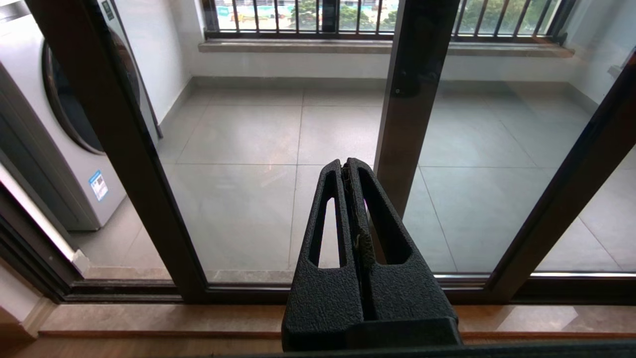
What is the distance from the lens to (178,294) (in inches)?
38.52

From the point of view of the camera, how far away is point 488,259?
83.0 centimetres

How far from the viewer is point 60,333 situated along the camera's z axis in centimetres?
90.1

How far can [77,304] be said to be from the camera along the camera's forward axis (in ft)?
3.11

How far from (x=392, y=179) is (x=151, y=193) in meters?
0.50

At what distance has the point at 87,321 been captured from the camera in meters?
0.92

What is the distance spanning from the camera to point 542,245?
71.6 cm

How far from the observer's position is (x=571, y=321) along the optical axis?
88.6cm

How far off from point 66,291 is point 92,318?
127mm

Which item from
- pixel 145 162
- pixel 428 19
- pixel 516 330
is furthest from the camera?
pixel 516 330

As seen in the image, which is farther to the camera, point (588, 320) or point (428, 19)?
point (588, 320)

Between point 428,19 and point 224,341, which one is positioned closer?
point 428,19

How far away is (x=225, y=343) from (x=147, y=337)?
0.23 meters

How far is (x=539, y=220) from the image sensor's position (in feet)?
2.17

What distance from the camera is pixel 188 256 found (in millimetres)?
807

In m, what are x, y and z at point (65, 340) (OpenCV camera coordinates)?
(-0.711, 0.445, 0.892)

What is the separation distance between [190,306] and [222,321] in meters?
0.12

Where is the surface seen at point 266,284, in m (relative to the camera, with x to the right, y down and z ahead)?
(-0.155, 0.305, 0.958)

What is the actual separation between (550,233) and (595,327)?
1.445 ft

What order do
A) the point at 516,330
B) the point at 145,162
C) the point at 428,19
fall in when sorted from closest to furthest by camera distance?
the point at 428,19 → the point at 145,162 → the point at 516,330

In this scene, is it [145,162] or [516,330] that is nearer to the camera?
[145,162]

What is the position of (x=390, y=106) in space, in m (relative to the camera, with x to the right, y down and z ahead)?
(0.122, -0.127, 0.533)

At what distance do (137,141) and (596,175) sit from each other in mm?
844
